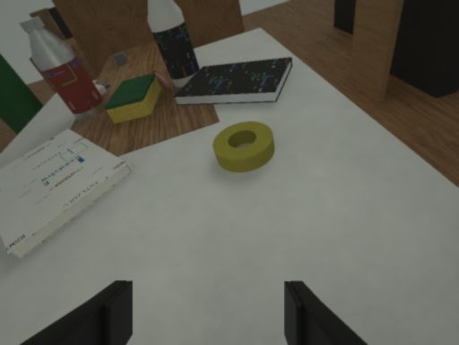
### What's the straight-line gap from fingertip to the book at (53, 189) in centimeters? Digits only.
28.0

### Which vertical adjustment, up or down in the camera picture, aims the jaws straight at the roll of tape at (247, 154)?
up

### Which way should the end effector shift to line up with the sponge at (134, 99), left or right?
left

### Which direction, left or right, aligns the end effector with the roll of tape?
right

### Say whether the pencil is left of the gripper. Answer yes or no.
yes

### How far away from the viewer does the roll of tape sit in centimeters? Digits only.
24.7

### How far must I translate sideways so my jaws align with the book at (237, 83) in centimeters? Digits only. Positive means right.
+1.8

